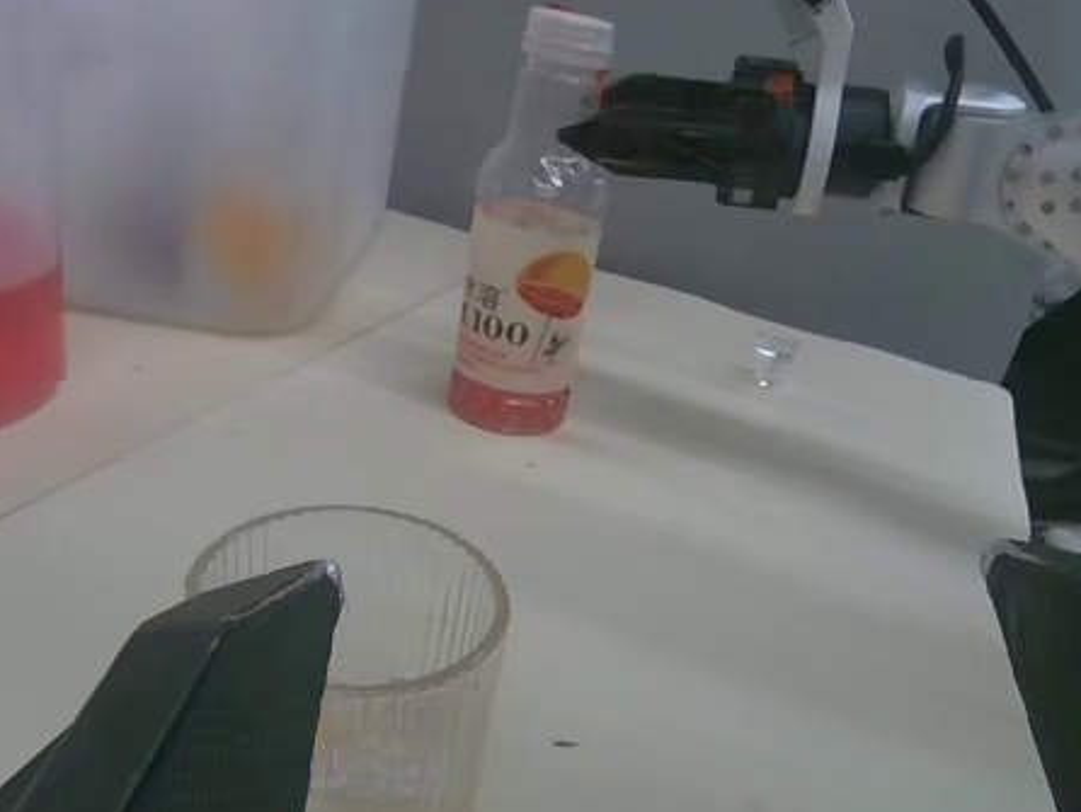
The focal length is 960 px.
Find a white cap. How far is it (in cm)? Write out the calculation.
Pixel: (565, 37)
Endpoints: (526, 27), (611, 48)
Span in pixels = √((611 − 526)² + (48 − 27)²) = 88 px
Real span ≈ 3.8 cm
Distance from the camera = focal length × real span ÷ span in pixels = 960 × 3.8 ÷ 88 = 41.5 cm
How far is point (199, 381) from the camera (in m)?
0.486
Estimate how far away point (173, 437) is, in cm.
43.5
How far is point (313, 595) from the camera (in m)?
0.093
